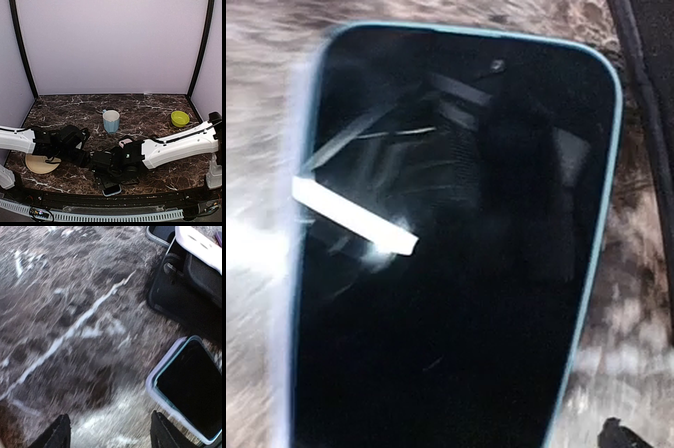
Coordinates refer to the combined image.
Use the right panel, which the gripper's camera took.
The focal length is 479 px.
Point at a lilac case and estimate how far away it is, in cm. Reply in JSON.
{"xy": [290, 305], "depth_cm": 11.7}
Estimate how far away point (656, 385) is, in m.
0.12
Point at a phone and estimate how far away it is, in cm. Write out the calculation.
Pixel: (447, 288)
Edges: (284, 272), (586, 315)
Span in pixels = √((586 − 284)² + (315 − 272)²) = 305 px
True span ≈ 7.4 cm
Distance = focal length × true span / span in pixels = 479 × 7.4 / 305 = 11.6 cm
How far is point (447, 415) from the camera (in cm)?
11.5
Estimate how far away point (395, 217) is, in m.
0.11
